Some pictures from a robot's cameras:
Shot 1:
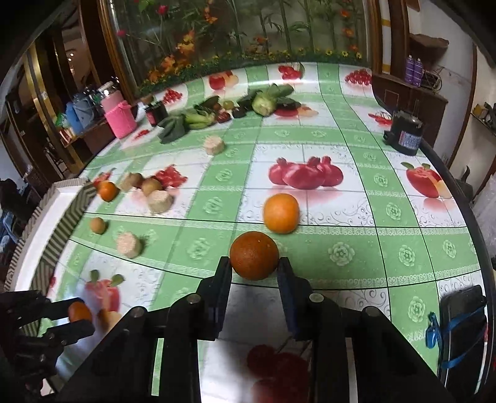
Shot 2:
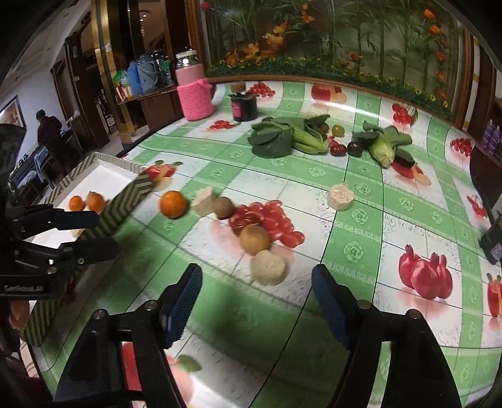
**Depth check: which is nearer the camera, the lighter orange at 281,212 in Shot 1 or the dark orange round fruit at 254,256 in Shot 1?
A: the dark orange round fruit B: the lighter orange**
A

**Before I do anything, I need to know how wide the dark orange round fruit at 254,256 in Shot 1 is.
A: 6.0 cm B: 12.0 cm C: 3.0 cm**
C

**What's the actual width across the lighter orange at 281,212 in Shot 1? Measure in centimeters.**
3.1 cm

